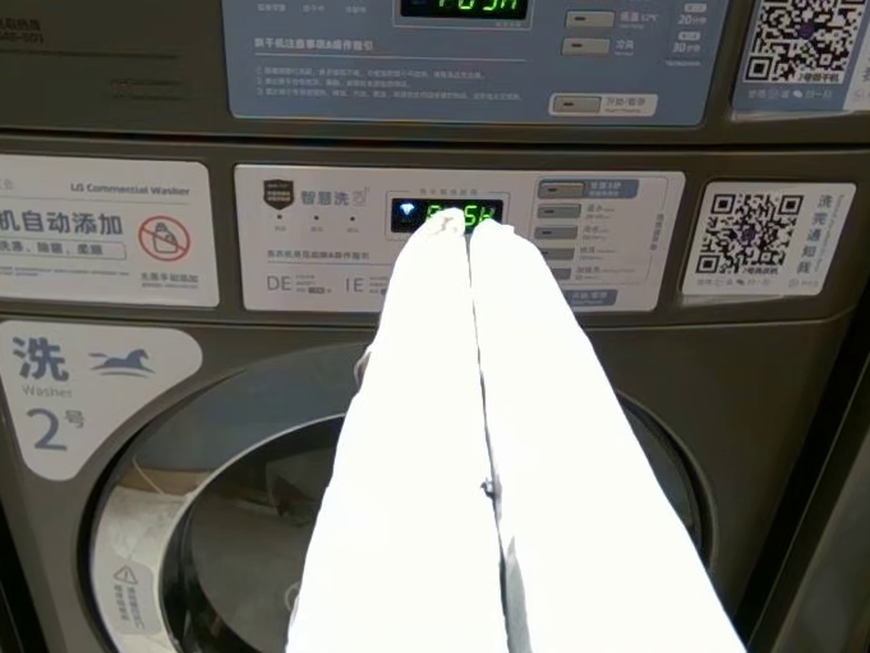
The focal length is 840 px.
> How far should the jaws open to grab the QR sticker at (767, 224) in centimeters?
9.8cm
